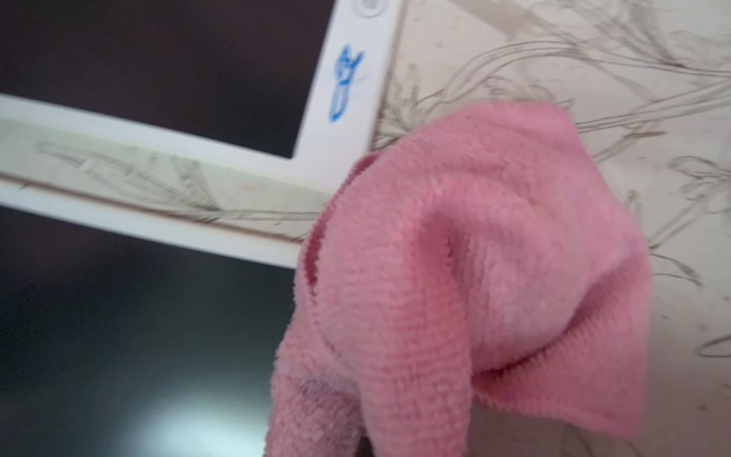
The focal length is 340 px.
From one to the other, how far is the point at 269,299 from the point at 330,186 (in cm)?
4.4

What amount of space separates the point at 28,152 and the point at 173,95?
0.062 meters

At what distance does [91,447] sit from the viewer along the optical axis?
0.129 meters

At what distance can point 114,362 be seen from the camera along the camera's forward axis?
133 millimetres

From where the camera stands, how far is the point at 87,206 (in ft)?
0.476

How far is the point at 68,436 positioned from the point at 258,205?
94 mm

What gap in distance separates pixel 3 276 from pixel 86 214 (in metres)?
0.035

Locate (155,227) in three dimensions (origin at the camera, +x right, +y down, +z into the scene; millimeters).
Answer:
(-79, -1, 140)

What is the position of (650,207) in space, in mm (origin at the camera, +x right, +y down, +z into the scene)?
(107, -7, 115)

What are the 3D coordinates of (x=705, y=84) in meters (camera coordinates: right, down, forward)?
(0.137, -0.054, 0.119)

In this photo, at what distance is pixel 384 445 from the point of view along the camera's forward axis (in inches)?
2.80

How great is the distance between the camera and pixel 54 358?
13.6 centimetres

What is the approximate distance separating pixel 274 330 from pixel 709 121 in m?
0.182

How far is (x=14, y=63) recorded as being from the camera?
16.1 cm

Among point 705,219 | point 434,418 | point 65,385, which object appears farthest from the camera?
point 65,385

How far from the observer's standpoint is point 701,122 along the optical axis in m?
0.117

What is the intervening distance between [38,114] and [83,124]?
0.021 meters

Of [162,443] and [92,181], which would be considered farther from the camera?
[92,181]

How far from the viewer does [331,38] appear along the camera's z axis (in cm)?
14.3

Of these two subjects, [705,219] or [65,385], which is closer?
[705,219]

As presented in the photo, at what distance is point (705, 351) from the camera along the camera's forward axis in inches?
4.13

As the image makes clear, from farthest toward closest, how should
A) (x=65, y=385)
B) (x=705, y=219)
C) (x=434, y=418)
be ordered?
(x=65, y=385) > (x=705, y=219) > (x=434, y=418)

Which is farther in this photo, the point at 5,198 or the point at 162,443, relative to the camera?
the point at 5,198
